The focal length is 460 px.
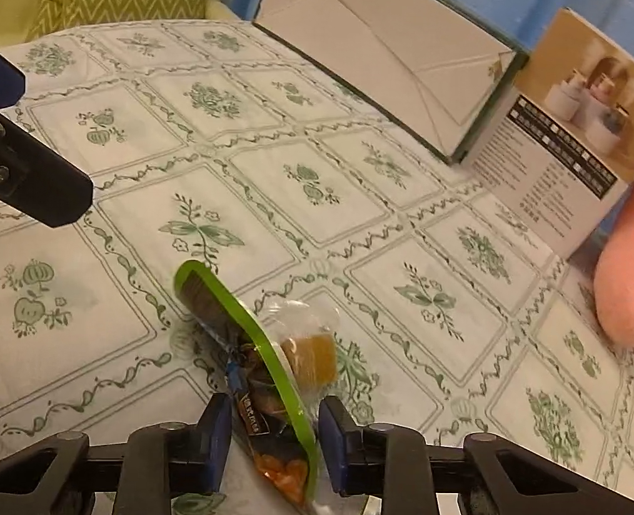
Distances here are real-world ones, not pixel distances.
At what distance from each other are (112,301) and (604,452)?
274 mm

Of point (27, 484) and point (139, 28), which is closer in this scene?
point (27, 484)

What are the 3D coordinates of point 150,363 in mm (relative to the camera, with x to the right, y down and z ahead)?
(-59, 37, 157)

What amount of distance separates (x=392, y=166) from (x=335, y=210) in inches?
3.80

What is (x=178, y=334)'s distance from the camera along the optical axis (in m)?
0.171

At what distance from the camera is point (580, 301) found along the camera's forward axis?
33.5cm

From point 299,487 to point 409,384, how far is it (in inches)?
3.31

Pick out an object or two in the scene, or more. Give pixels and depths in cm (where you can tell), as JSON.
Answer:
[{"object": "green-edged snack packet", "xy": [260, 362], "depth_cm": 14.2}, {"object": "small clear-wrapped brown snack", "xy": [310, 353]}, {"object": "patterned tablecloth", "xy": [88, 262], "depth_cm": 17.5}]

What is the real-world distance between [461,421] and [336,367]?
7.0 centimetres

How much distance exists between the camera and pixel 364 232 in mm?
266

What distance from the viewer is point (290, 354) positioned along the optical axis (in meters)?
0.161

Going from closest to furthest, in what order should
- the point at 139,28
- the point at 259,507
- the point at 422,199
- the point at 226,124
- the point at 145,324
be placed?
the point at 259,507
the point at 145,324
the point at 226,124
the point at 422,199
the point at 139,28

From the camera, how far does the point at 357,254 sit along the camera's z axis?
250 millimetres

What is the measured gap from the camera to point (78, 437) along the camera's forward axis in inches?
3.20

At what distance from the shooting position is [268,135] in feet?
0.991

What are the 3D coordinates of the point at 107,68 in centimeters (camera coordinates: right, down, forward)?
(-14.4, -13.8, 29.0)

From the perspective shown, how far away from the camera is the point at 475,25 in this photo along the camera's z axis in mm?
346

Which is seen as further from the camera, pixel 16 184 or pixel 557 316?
pixel 557 316
